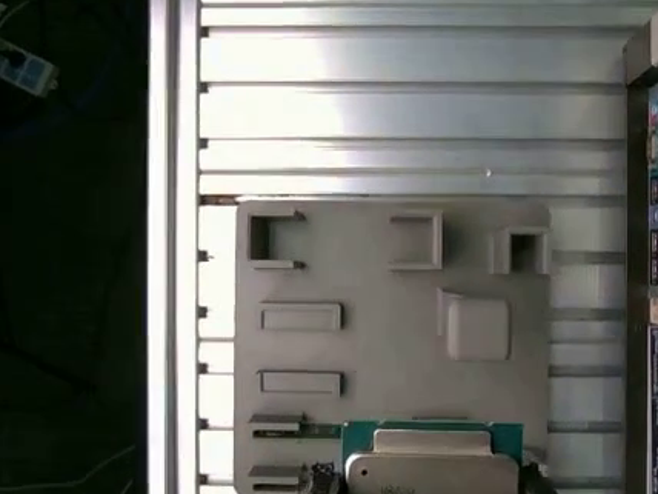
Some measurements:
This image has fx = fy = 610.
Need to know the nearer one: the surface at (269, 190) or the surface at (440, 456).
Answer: Depth-wise, of the surface at (269, 190) and the surface at (440, 456), the nearer is the surface at (440, 456).
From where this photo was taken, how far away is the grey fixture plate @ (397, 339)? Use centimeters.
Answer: Seen from the camera, the grey fixture plate @ (397, 339) lies at a depth of 42 cm.
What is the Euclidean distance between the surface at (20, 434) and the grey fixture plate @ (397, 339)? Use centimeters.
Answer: Going straight from the surface at (20, 434) to the grey fixture plate @ (397, 339) covers 119 cm.
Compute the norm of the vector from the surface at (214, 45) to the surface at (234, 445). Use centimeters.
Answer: In the real scene, the surface at (214, 45) and the surface at (234, 445) are separated by 28 cm, point to point.
